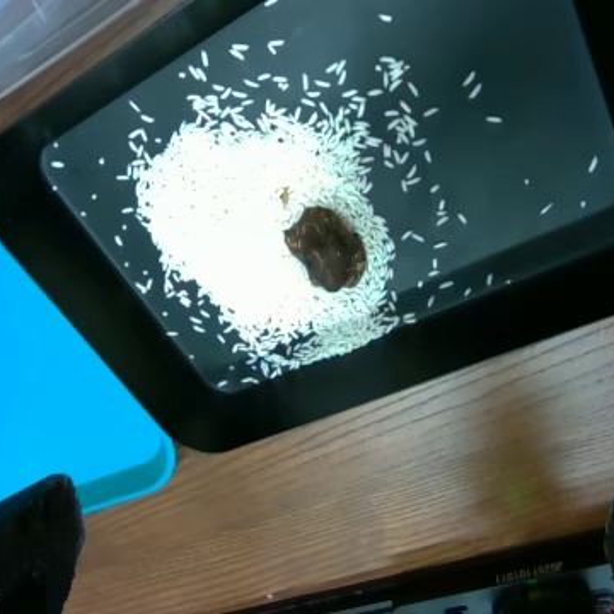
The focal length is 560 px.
What is the current distance between the fingertips and the black tray near (594, 258)? Reply in plain English.

The distance separating the black tray near (594, 258) from the fingertips is 21 cm.

